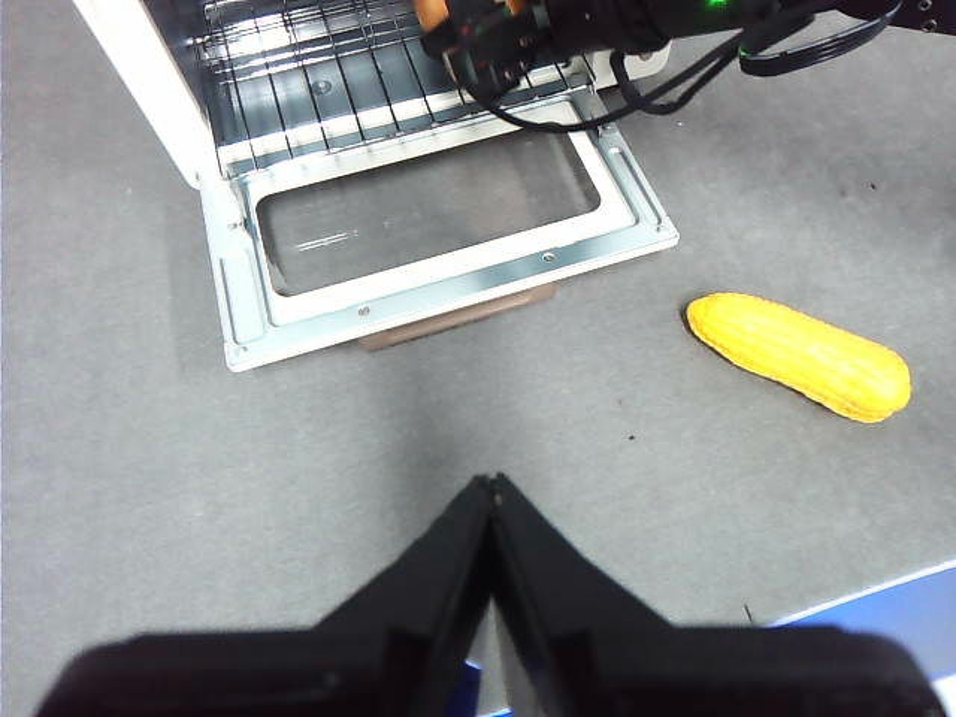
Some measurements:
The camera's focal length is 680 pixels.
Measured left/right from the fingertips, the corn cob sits 0.186 m to the right.
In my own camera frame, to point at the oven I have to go up.
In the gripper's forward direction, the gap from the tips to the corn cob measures 0.277 m.
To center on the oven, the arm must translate left.
